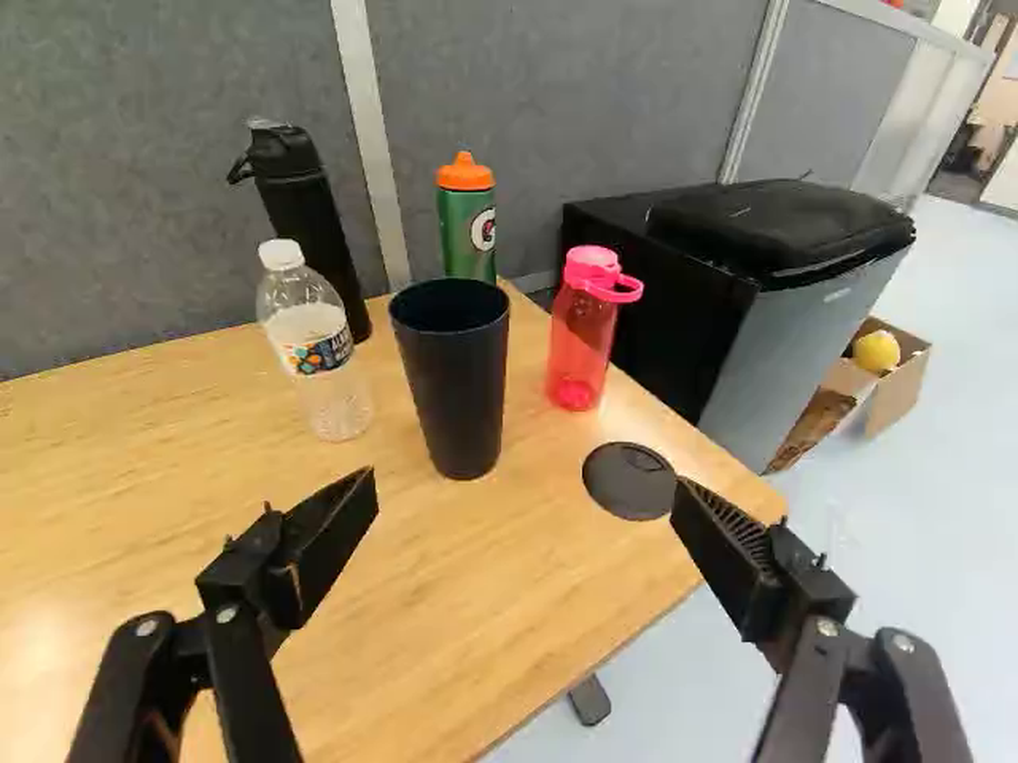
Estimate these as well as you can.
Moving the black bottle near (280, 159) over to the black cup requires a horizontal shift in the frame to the right.
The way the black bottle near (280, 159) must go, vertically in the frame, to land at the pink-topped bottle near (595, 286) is down.
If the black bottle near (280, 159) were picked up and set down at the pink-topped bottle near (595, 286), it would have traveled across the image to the right.
